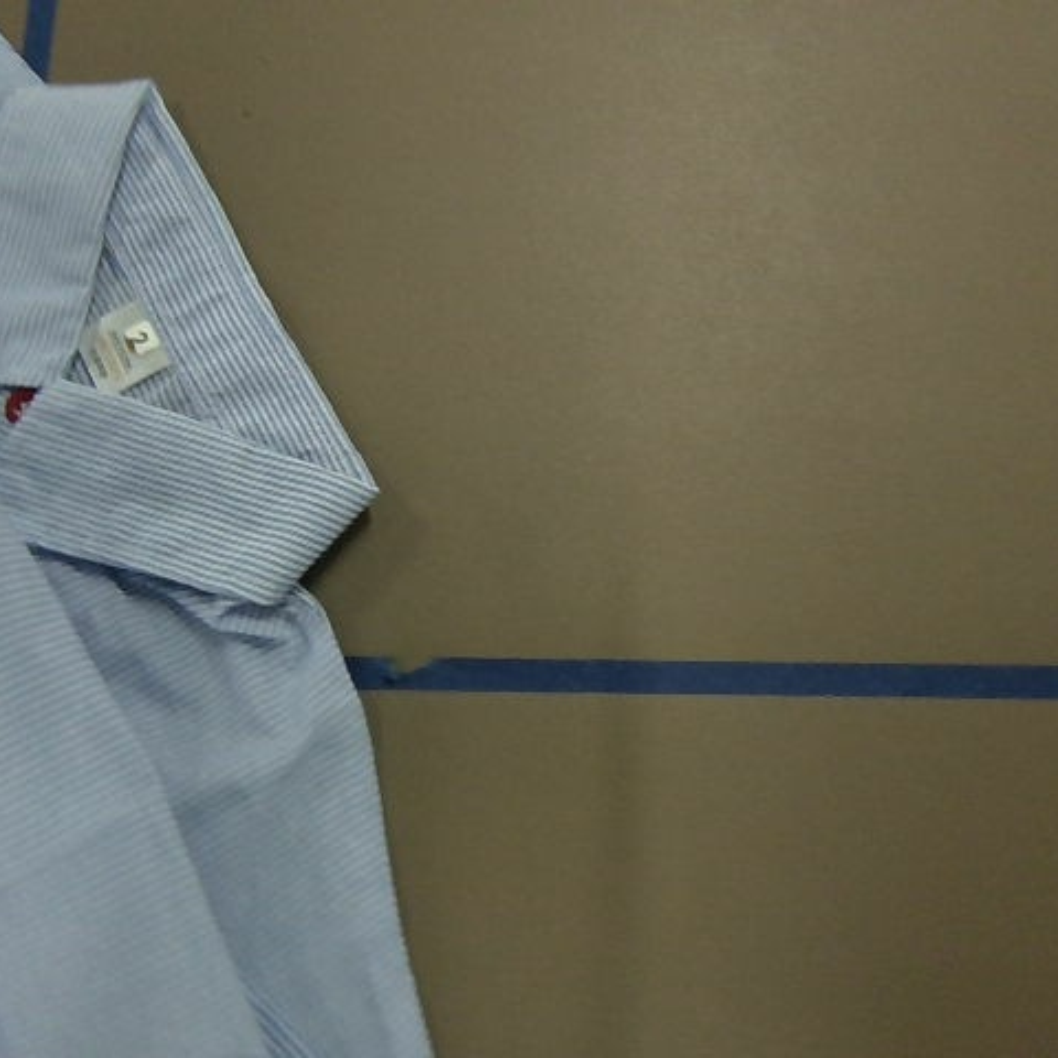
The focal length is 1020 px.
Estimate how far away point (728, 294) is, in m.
0.324
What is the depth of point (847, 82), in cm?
34.1
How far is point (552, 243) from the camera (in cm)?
32.8
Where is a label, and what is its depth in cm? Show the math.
Location: (120, 347)
Edges: (85, 366), (154, 332)
Size in the image = √((154 − 85)² + (366 − 332)²) = 77 px
Actual size ≈ 2.4 cm
Distance from the camera = focal length × actual size ÷ size in the image = 1020 × 2.4 ÷ 77 = 31.8 cm
